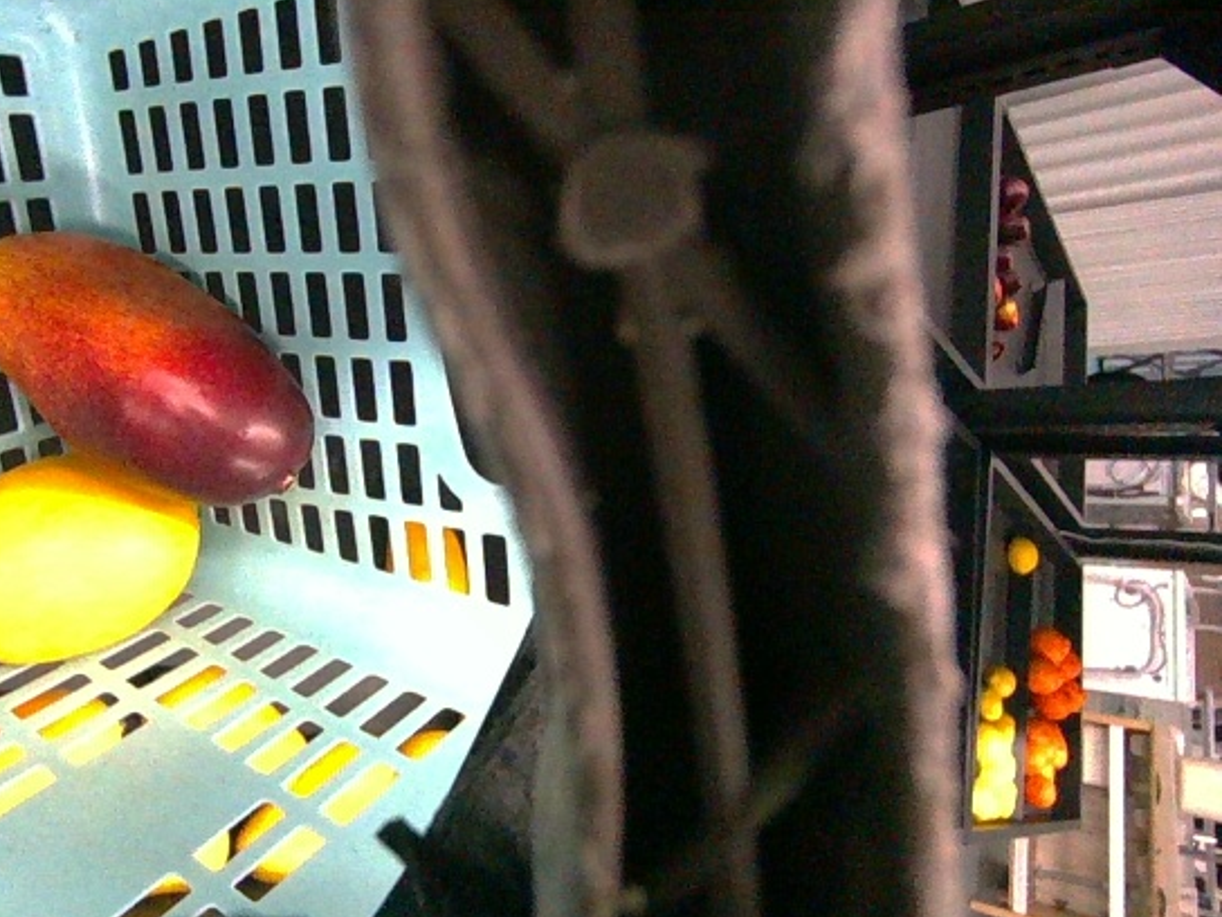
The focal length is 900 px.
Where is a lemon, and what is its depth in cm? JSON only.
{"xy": [70, 549], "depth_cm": 27.9}
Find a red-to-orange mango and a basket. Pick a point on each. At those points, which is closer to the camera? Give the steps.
Red-to-orange mango: at (140, 369), depth ~ 26.0 cm
Basket: at (115, 66), depth ~ 29.4 cm
Depths: 26.0 < 29.4
Closer: red-to-orange mango
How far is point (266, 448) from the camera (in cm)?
27.7
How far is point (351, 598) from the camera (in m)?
0.313
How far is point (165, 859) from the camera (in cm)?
22.4
